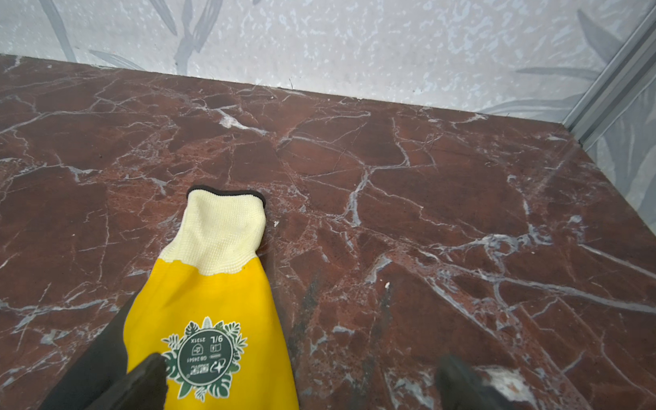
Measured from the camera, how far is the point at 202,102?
1.158 ft

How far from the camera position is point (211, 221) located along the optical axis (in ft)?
0.629

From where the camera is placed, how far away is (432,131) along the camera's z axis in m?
0.361

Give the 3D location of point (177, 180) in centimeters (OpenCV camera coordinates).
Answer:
(-15.1, -2.3, 25.4)

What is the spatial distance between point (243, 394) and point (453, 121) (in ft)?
1.247

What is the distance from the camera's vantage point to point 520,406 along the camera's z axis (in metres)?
0.170

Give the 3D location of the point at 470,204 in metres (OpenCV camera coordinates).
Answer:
(0.136, 0.000, 0.281)

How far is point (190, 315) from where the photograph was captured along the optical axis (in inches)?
5.85

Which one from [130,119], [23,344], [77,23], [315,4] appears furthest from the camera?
[77,23]

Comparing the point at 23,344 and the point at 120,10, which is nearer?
the point at 23,344

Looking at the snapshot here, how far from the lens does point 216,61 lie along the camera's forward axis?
42.1 cm

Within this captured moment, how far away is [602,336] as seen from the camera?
208 mm

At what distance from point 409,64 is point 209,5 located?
0.966ft

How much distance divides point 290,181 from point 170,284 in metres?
0.148

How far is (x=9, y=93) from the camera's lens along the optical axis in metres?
0.322

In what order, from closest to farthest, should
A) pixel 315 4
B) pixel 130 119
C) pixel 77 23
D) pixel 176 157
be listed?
pixel 176 157
pixel 130 119
pixel 315 4
pixel 77 23

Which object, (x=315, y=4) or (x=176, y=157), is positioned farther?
(x=315, y=4)

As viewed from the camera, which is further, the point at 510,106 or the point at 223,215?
the point at 510,106

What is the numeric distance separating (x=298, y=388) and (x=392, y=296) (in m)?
0.088

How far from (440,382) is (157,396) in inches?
3.73

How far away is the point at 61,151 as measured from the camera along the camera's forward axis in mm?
261

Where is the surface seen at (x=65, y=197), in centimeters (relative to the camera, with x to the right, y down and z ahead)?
(-24.2, -0.6, 22.3)

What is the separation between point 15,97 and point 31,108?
1.66 inches
